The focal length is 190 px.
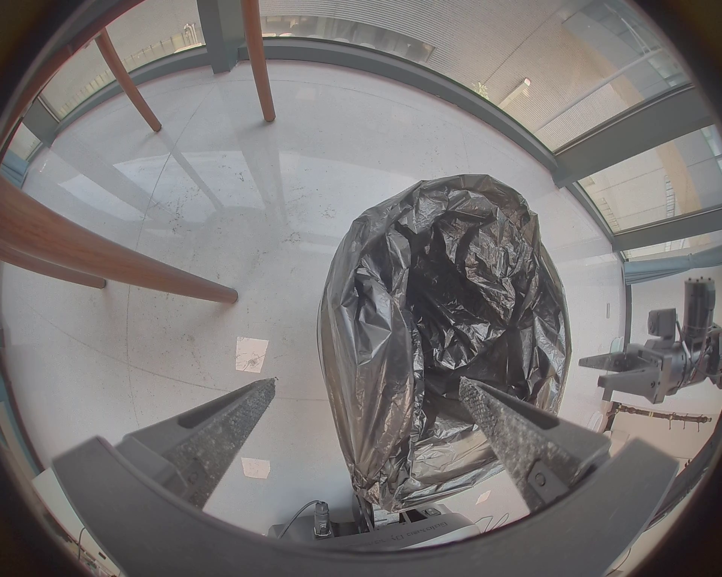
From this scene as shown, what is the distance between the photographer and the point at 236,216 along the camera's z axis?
13.25 inches

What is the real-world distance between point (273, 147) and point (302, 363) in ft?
1.581

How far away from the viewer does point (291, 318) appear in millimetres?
351

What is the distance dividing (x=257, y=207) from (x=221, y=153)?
0.188m

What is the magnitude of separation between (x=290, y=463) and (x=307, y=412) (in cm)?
14.0

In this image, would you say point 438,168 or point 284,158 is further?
point 438,168

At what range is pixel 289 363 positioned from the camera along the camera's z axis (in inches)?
13.51

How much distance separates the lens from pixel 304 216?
1.227 feet

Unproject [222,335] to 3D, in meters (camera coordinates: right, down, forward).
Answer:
(-0.260, 0.087, 0.314)

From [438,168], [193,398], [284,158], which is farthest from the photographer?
[438,168]

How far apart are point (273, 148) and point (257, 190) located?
0.123 meters

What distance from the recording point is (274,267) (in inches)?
13.79

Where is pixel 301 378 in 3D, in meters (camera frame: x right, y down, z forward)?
(-0.114, 0.171, 0.347)

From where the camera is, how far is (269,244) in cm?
35.1

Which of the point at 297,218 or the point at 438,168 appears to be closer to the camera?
the point at 297,218

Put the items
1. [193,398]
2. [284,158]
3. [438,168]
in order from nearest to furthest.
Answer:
[193,398] → [284,158] → [438,168]

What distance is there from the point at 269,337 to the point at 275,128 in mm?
491

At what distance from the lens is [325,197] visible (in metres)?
0.390

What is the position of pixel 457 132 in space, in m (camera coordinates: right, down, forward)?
(0.350, -0.567, 0.542)

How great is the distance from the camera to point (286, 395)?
33.6 cm

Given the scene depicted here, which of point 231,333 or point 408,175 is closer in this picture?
point 231,333

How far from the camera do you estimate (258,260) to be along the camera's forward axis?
34.3 centimetres

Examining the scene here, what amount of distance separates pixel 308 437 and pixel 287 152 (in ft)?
2.055
